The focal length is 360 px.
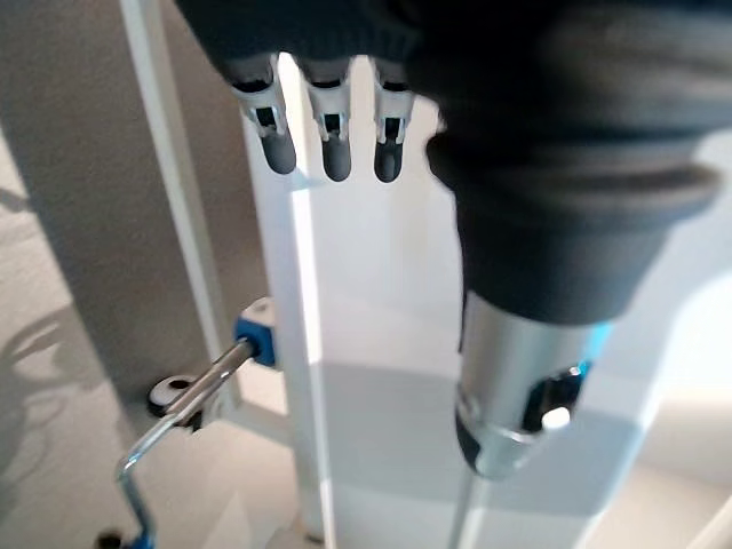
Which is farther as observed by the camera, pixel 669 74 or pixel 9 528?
pixel 9 528

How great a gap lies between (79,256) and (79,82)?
0.215 m

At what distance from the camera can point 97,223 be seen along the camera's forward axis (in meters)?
0.489

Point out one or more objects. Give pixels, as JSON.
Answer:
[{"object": "crank", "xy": [172, 423]}]

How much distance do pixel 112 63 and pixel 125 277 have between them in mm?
284

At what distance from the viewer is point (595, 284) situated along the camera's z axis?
6.0 cm

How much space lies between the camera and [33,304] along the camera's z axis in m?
0.450

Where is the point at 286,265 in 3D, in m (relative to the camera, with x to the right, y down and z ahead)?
(-0.066, -0.021, 0.270)

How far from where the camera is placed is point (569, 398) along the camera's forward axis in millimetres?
76

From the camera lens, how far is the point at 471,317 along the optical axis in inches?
3.03

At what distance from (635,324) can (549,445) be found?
94mm

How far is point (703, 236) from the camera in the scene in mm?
159

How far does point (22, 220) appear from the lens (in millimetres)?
420

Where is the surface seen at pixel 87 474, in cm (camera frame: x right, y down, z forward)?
(-45.3, 28.7, 56.5)

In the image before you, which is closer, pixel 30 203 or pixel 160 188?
pixel 30 203

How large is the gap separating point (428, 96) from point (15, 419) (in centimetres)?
65.6

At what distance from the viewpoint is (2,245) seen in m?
0.409
